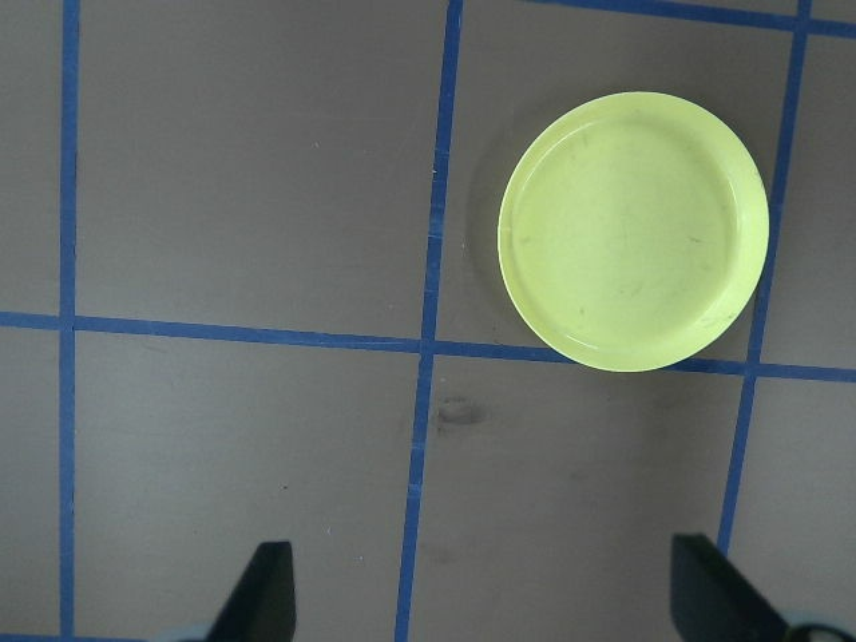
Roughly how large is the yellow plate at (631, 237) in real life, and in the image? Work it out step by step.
Actual span ≈ 18.5 cm
Opposite edges: (632, 92), (632, 369)
Apparent span = 369 − 92 = 277 px
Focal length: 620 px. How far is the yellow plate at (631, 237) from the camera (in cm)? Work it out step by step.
Distance = focal length × actual span / apparent span = 620 × 18.5 / 277 = 41.4 cm
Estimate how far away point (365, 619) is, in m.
0.462
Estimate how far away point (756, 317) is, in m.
0.444
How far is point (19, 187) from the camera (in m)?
0.401
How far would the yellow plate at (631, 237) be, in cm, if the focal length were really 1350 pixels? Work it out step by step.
Distance = focal length × actual span / apparent span = 1350 × 18.5 / 277 = 90.2 cm
